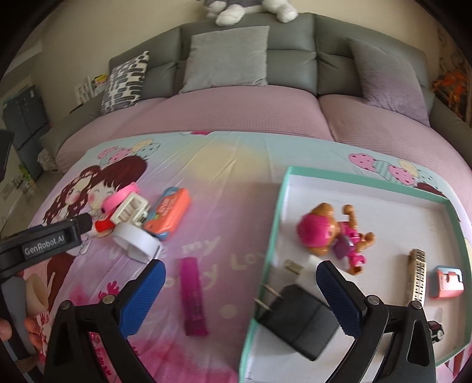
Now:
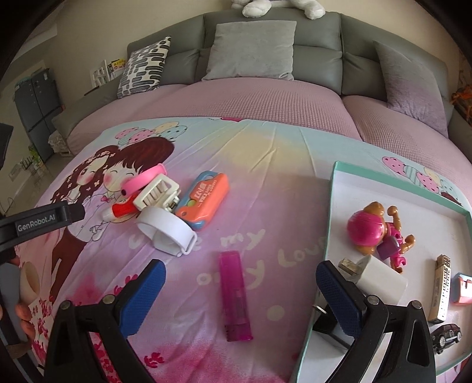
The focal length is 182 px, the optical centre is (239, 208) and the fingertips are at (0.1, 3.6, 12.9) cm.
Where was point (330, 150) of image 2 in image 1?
[292, 154]
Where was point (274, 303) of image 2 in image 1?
[227, 302]
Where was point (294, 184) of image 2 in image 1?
[251, 192]
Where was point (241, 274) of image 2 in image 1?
[198, 277]
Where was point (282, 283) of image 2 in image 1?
[234, 285]
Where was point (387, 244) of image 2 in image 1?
[341, 244]
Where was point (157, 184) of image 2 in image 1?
[129, 202]
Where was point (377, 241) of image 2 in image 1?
[327, 241]
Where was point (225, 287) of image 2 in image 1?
[184, 289]
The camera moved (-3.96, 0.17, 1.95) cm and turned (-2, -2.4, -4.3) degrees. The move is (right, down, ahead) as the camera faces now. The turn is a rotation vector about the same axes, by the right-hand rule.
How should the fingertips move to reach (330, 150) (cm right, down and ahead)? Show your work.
In image 1: (292, 154)
Lens distortion: too large to triangulate
Estimated depth ≈ 25.2 cm
Right of the camera ≈ 14.4 cm
Down from the camera ≈ -9.2 cm
From the fingertips = (right, down, depth) − fingertips = (14.4, -9.2, 25.2) − (0.1, 3.6, 12.9) = (14.3, -12.8, 12.3) cm
Between the fingers? no
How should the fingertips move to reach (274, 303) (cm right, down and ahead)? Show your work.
In image 1: (227, 302)
Lens distortion: too large to triangulate
Estimated depth ≈ 13.2 cm
Right of the camera ≈ 2.9 cm
Down from the camera ≈ 7.8 cm
From the fingertips = (right, down, depth) − fingertips = (2.9, 7.8, 13.2) − (0.1, 3.6, 12.9) = (2.8, 4.2, 0.3) cm
Between the fingers? no
